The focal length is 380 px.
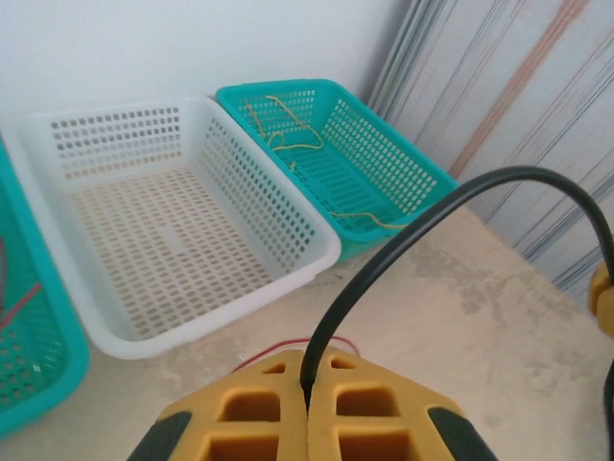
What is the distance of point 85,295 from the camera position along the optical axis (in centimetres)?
30.4

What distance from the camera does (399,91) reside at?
2.854ft

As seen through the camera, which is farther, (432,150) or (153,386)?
(432,150)

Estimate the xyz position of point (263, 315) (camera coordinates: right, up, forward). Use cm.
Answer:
(-4.9, -10.7, 45.7)

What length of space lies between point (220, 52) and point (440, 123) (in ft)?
1.576

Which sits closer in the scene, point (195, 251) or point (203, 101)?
point (195, 251)

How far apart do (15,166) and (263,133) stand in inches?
15.30

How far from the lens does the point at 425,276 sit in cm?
58.1

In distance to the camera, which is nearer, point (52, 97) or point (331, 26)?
point (52, 97)

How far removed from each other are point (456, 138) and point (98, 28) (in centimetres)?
68.0

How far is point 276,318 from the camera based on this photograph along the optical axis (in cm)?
45.9

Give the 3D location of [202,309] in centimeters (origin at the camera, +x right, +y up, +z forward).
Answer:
(-11.6, -9.4, 43.3)

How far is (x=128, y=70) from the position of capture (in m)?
0.589

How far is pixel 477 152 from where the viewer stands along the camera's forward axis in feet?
2.517

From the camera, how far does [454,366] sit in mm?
483

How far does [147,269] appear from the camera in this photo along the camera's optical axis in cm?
44.8

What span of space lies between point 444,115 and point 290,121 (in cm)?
34.5
